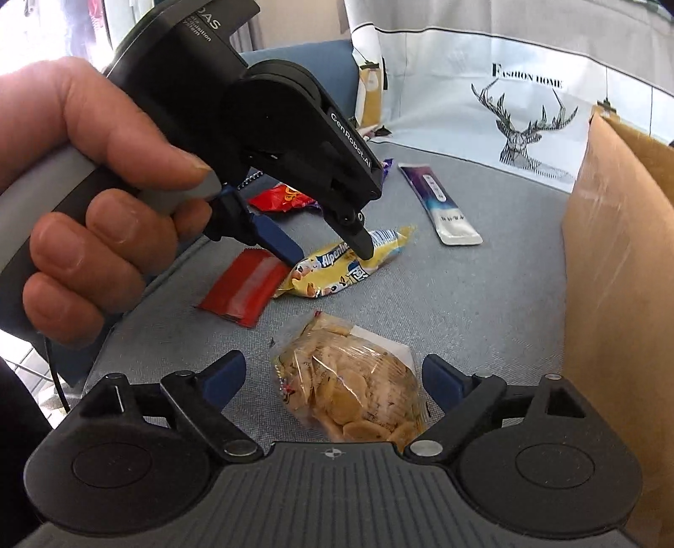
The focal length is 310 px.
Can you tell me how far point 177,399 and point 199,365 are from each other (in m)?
0.13

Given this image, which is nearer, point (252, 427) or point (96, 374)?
point (252, 427)

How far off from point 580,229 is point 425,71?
15.68 inches

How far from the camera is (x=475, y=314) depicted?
209 mm

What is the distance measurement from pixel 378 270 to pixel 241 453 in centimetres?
20.5

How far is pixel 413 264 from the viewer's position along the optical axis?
0.817 feet

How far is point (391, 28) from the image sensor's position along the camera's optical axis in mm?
427

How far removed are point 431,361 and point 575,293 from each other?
6.86 inches

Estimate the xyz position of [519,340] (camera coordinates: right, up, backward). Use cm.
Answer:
(12.9, -4.0, -18.9)

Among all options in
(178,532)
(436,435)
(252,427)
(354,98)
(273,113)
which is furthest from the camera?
(354,98)

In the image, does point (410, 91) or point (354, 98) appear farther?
point (410, 91)

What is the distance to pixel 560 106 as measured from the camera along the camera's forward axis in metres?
0.35

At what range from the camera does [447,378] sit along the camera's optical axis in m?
0.10

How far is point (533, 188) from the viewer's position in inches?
12.85

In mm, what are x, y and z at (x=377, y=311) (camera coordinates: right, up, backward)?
(31, -20, -219)

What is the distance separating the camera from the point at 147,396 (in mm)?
76

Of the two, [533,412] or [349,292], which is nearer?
[533,412]

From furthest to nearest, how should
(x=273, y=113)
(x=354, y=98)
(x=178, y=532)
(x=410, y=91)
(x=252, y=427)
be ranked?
(x=410, y=91), (x=354, y=98), (x=252, y=427), (x=273, y=113), (x=178, y=532)

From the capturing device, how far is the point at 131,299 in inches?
3.60

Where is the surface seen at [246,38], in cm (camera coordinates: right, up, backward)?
(-26.1, 73.0, -70.1)

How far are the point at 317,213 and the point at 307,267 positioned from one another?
107 millimetres

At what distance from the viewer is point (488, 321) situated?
20.3cm

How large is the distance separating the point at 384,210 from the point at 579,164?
1.165 ft
